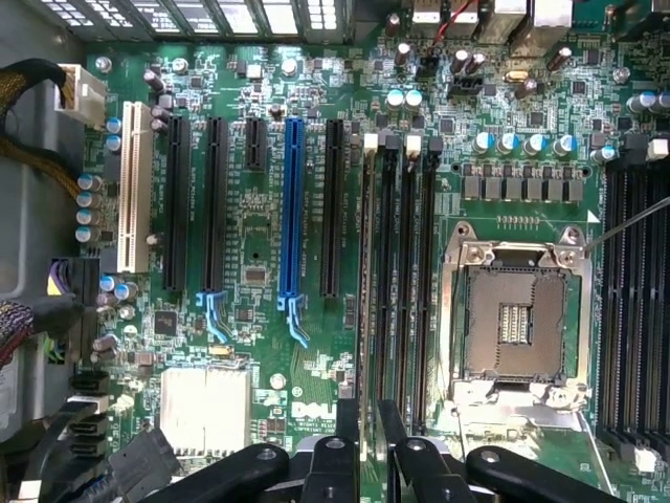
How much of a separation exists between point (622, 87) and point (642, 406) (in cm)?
16.3

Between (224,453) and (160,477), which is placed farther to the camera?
(224,453)

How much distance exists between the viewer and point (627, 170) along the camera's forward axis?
20.2 centimetres

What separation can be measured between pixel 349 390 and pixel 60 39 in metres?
0.235

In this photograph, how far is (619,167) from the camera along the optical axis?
201 millimetres

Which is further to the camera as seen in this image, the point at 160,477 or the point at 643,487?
the point at 643,487

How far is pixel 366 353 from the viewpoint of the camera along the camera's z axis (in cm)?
21.4

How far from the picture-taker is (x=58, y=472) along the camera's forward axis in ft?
0.664

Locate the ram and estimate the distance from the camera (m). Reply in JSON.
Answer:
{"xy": [367, 293], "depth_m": 0.214}

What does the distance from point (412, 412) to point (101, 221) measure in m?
0.193

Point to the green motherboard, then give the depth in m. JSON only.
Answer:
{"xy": [251, 346], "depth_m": 0.218}

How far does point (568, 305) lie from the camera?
0.691 feet

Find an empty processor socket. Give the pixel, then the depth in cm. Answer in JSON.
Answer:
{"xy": [515, 313], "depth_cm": 21.1}

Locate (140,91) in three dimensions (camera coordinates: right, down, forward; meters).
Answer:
(-0.104, -0.088, 0.219)

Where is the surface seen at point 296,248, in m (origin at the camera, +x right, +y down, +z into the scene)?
(-0.019, -0.004, 0.208)

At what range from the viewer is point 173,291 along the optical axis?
0.220 meters

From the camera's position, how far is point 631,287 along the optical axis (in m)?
0.206

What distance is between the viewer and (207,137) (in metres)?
0.208

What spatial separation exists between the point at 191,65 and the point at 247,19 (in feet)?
0.137
